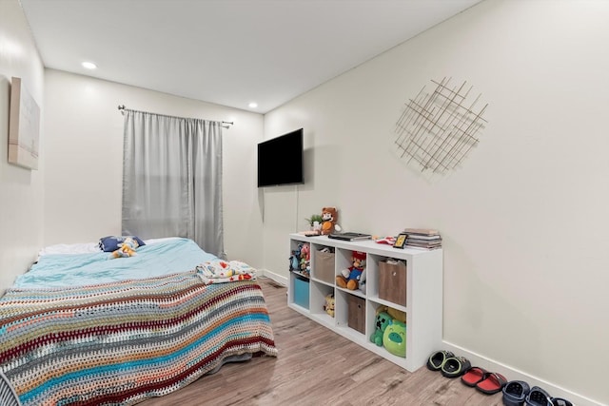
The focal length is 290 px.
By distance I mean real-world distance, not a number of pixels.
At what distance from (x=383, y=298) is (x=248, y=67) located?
2.55m

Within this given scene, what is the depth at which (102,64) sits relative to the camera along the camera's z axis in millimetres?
2920

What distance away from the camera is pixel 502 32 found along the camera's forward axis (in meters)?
1.90

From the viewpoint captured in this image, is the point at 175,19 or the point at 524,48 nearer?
the point at 524,48

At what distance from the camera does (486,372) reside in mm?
1903

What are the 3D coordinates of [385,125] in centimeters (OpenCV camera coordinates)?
(74, -71, 263)

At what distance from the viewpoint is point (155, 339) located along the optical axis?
1.70 meters

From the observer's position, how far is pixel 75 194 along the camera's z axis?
3.16 m

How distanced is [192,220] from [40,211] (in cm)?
149

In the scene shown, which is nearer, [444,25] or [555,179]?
[555,179]

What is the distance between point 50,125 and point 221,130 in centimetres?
184

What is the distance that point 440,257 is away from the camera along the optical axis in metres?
2.17

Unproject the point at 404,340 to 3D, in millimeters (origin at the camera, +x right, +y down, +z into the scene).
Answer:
(717, 985, 2066)

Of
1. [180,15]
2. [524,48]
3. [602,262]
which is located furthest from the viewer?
[180,15]

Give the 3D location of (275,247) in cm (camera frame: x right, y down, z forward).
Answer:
(-42, 65, 422)

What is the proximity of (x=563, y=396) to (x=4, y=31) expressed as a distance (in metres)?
3.79

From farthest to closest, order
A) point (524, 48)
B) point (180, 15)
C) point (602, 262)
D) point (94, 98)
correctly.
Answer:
point (94, 98), point (180, 15), point (524, 48), point (602, 262)

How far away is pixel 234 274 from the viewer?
2.11m

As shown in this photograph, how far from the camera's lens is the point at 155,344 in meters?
1.70

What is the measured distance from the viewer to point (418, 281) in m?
2.00

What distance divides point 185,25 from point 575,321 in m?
3.26

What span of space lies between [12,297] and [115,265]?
79 cm

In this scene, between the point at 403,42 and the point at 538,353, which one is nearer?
the point at 538,353
